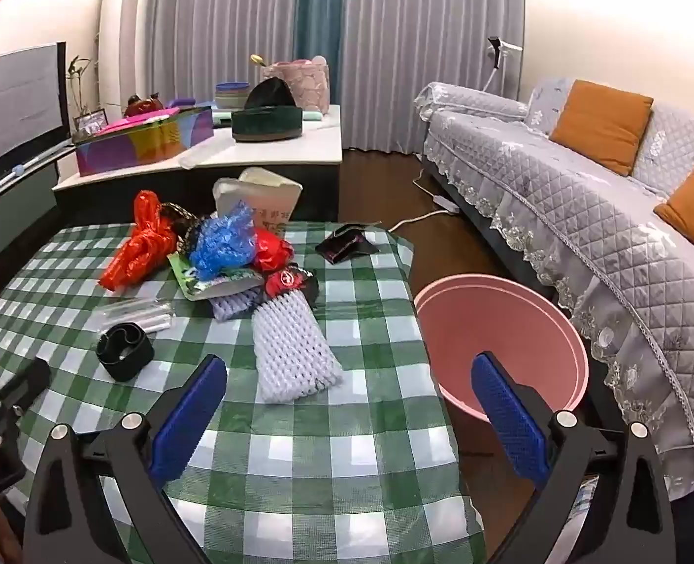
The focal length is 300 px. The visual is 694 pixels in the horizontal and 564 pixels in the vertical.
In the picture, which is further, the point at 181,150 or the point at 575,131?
the point at 575,131

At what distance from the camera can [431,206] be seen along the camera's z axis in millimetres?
1362

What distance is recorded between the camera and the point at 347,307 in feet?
1.024

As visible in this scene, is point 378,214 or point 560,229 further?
point 378,214

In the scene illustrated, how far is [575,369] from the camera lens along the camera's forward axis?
0.298 meters

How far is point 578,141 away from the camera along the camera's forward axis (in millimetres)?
952

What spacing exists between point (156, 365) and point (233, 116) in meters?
0.473

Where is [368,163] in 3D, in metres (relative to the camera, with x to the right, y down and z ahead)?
(0.145, -0.792, 1.920)

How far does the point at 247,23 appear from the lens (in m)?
1.489

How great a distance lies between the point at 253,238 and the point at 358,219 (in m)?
0.933

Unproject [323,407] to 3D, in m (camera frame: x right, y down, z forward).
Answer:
(-0.018, 0.097, 0.221)

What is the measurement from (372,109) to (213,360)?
7.575 ft

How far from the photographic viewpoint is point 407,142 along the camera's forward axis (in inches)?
84.41

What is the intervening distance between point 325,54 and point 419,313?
2.081m

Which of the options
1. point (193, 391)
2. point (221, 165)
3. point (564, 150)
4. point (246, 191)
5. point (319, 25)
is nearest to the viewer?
point (193, 391)

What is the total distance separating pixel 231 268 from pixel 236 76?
219.1 cm

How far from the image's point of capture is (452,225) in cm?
120.2

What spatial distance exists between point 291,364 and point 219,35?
243.7 cm

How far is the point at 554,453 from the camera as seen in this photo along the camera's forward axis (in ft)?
0.177

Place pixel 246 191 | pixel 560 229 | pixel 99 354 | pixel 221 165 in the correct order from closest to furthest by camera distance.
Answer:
1. pixel 99 354
2. pixel 246 191
3. pixel 221 165
4. pixel 560 229

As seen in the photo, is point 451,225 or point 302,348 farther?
point 451,225

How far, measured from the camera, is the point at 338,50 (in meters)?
1.698

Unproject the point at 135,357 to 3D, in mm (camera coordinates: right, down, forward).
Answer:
(-189, 69, 216)
